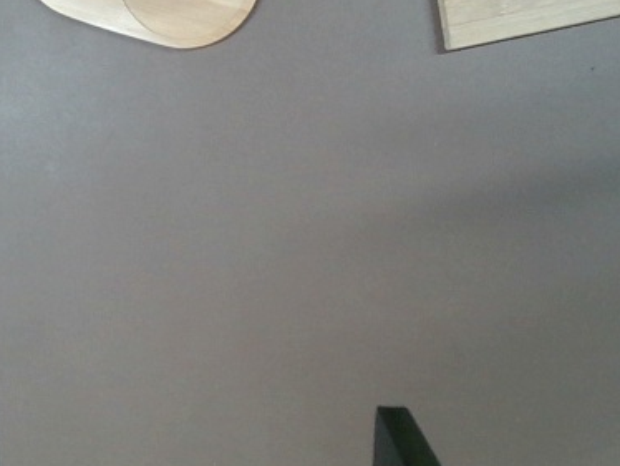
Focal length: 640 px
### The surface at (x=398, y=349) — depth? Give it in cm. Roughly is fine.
64 centimetres

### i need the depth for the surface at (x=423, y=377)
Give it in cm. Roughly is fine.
65 centimetres

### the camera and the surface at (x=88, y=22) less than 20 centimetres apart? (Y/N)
N

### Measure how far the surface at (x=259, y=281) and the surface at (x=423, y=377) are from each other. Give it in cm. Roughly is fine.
19 centimetres

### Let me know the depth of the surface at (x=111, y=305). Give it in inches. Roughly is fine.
24 inches

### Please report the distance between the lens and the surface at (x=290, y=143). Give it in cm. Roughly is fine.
59 centimetres

